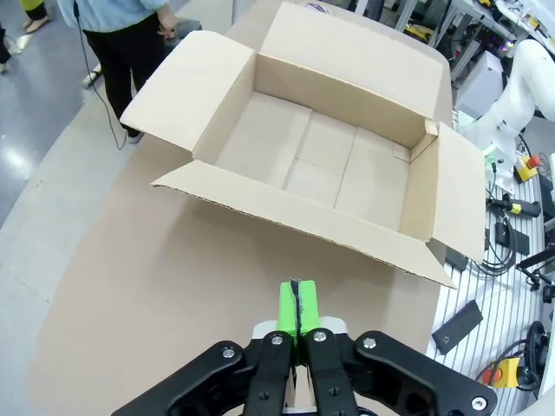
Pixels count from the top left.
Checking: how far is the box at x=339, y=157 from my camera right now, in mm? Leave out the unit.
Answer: 565
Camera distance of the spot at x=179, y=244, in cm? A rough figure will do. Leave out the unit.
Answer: 46
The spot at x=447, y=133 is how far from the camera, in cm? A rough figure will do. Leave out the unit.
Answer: 50
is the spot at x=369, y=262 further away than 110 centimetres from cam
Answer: nope
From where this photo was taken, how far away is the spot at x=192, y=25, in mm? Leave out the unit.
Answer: 1365
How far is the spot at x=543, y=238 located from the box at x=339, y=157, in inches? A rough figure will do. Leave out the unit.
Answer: 32
